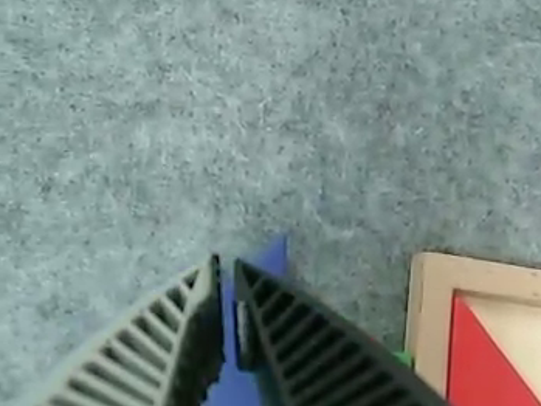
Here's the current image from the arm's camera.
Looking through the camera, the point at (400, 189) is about 9 inches away.
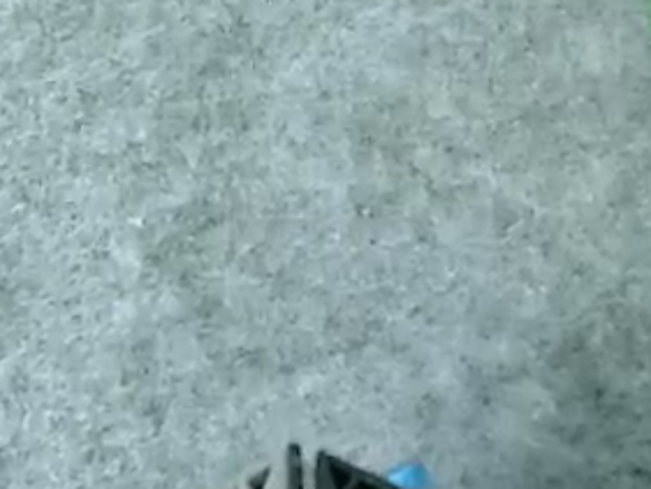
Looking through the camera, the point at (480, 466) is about 7 inches away.
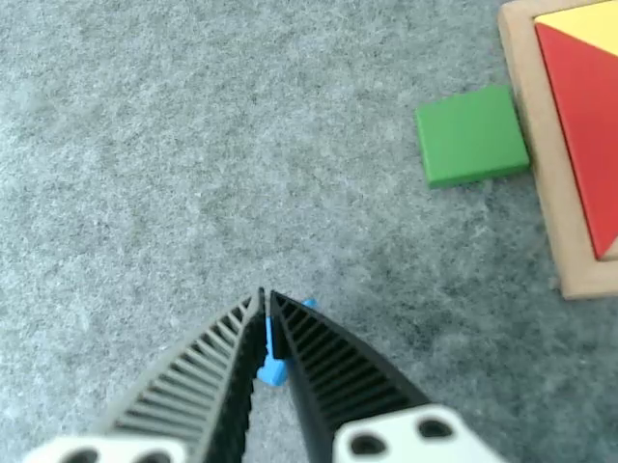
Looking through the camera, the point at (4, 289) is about 8 inches away.
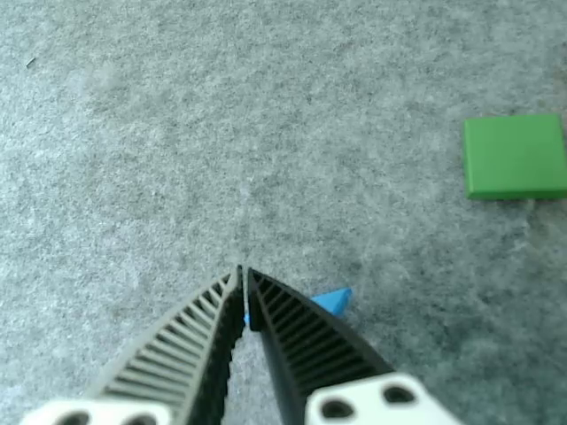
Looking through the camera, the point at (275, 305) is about 4 inches away.
